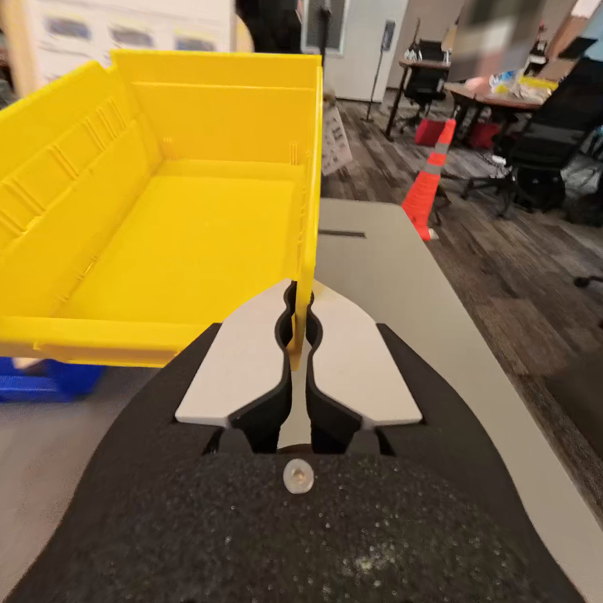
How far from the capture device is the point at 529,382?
3.722 ft

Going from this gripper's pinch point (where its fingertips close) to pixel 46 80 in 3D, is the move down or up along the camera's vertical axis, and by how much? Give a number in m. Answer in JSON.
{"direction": "up", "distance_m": 0.318}

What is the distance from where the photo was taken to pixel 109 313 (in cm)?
20.5

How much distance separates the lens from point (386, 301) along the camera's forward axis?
1.401 feet

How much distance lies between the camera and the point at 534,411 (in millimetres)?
1041

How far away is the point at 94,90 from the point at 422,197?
189.5 centimetres

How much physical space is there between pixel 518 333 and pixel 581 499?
4.526ft

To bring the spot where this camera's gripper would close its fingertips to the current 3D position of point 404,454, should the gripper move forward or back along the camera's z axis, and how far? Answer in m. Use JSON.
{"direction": "back", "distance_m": 0.087}

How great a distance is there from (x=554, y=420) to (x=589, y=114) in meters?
2.211

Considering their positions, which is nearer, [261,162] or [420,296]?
[261,162]

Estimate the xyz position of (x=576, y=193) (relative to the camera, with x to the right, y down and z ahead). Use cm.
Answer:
(308.6, -121.6, 284.3)

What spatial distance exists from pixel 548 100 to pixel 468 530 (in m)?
2.821

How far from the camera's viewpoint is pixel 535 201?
7.826ft

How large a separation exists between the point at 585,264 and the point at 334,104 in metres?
2.214

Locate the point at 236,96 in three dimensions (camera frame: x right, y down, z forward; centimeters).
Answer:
(-7.0, -22.0, 27.1)

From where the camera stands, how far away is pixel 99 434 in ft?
0.834

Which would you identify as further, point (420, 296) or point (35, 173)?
point (420, 296)

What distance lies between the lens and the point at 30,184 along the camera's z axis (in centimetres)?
18.4

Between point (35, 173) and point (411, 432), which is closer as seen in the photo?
point (411, 432)

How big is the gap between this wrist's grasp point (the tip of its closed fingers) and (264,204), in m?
0.175

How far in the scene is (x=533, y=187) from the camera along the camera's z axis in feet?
7.954

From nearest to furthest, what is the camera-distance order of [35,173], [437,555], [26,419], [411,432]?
[437,555]
[411,432]
[35,173]
[26,419]

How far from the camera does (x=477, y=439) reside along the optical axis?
0.060 meters

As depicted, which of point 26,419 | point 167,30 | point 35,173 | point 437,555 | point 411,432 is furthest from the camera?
point 167,30

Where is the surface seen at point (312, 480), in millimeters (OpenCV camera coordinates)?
(2, 35, 49)

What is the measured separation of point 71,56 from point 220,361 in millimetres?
567

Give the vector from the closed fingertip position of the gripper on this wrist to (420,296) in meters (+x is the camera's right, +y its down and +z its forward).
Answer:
(0.208, 0.002, 0.299)
